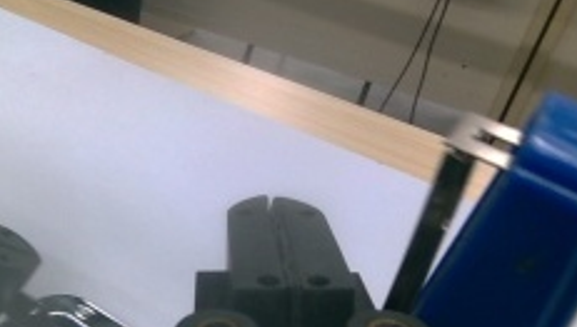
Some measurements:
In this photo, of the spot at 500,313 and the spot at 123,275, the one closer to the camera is the spot at 500,313.
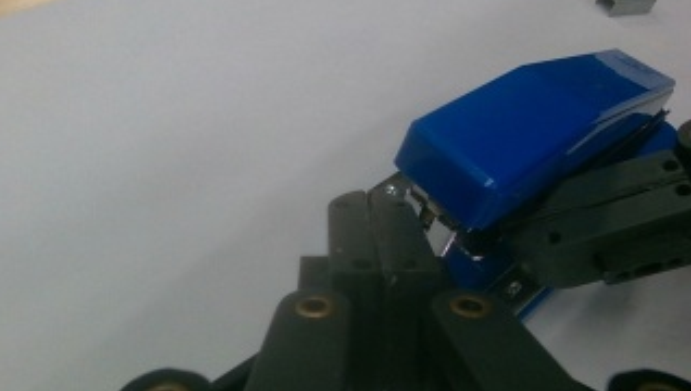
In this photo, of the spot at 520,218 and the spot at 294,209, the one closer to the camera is the spot at 520,218.
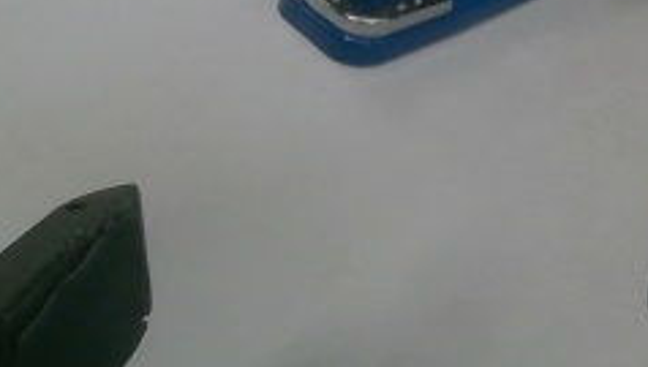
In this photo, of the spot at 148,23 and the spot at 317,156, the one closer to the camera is the spot at 317,156.
